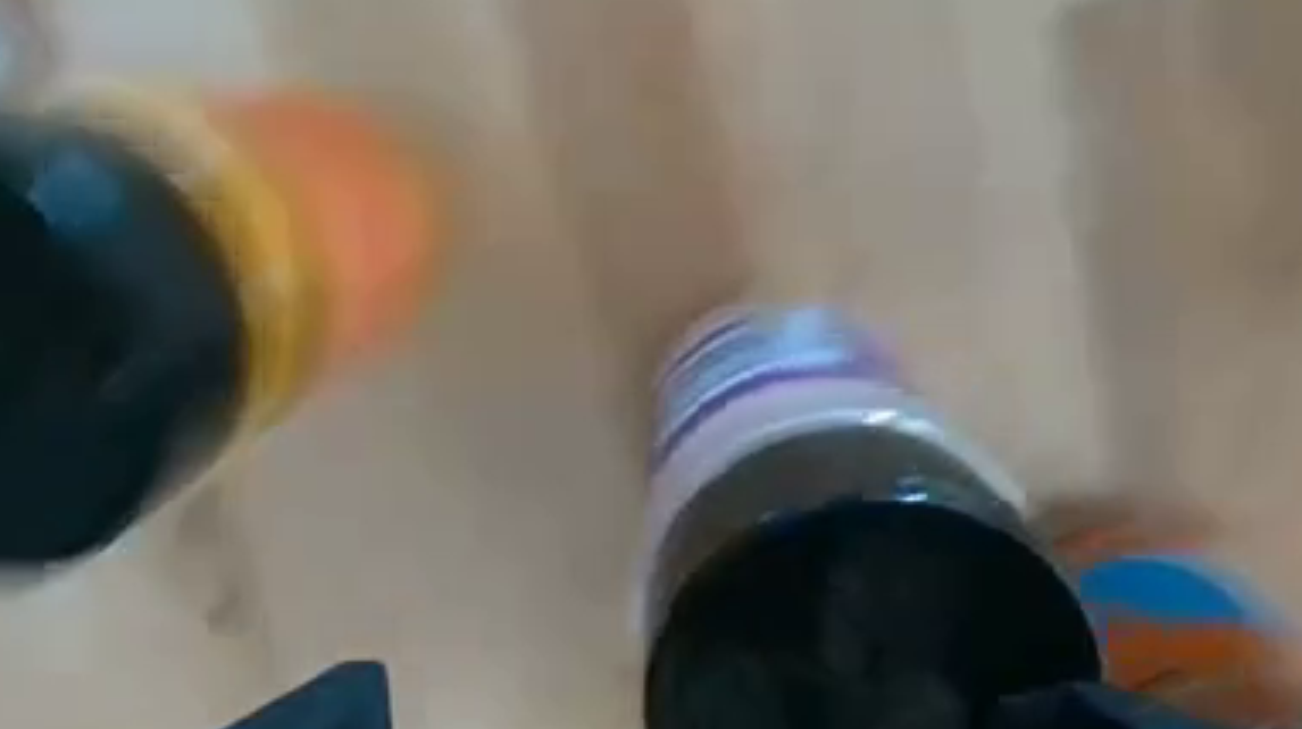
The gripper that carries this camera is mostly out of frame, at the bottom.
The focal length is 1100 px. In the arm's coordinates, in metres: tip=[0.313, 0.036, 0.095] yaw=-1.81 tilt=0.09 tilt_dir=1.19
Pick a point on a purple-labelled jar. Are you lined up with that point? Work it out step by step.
Purple-labelled jar: at (829, 638)
Where the gripper would land: (710, 703)
Offset right in the image ≈ 0.011 m
Offset up in the image ≈ 0.008 m
Image right, in the arm's axes = (cos(yaw), sin(yaw)) = (cos(-1.81), sin(-1.81)) = (-0.237, -0.972)
Image up, in the arm's axes = (-sin(yaw), cos(yaw)) = (0.972, -0.237)
Move = offset right × image right + offset up × image up = 0.011 × (-0.237, -0.972) + 0.008 × (0.972, -0.237) = (0.005, -0.013) m
New position = tip + move = (0.313, 0.036) + (0.005, -0.013) = (0.318, 0.023) m
Distance to move = √(0.005² + (-0.013)²) = 0.014 m
Lined up (within 0.02 m)? 0.014 < 0.02, so yes
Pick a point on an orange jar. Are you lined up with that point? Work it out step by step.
Orange jar: at (8, 294)
Where the gripper would land: (710, 703)
Offset right in the image ≈ -0.059 m
Offset up in the image ≈ 0.041 m
Image right, in the arm's axes = (cos(yaw), sin(yaw)) = (cos(-1.81), sin(-1.81)) = (-0.237, -0.972)
Image up, in the arm's axes = (-sin(yaw), cos(yaw)) = (0.972, -0.237)
Move = offset right × image right + offset up × image up = -0.059 × (-0.237, -0.972) + 0.041 × (0.972, -0.237) = (0.054, 0.048) m
New position = tip + move = (0.313, 0.036) + (0.054, 0.048) = (0.367, 0.084) m
Distance to move = √(0.054² + 0.048²) = 0.072 m
Lined up (within 0.02 m)? 0.072 ≥ 0.02, so no
